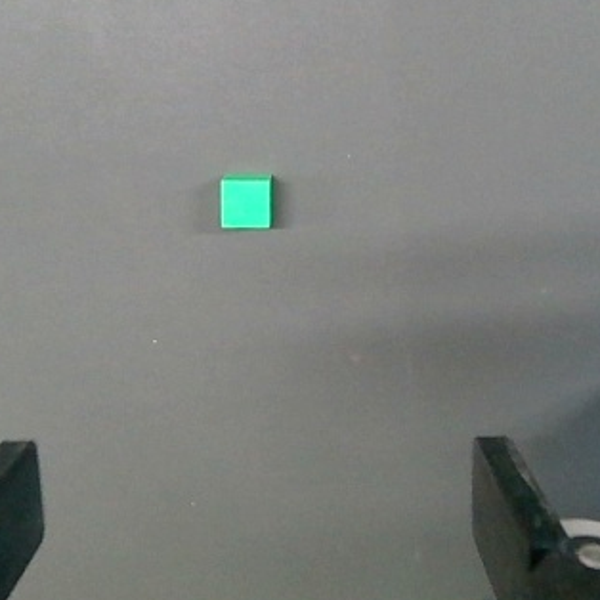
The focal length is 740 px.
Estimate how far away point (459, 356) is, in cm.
58.8
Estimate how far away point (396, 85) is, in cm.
54.9
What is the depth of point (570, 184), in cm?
56.3
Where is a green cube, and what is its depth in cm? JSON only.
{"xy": [247, 192], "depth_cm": 53.3}
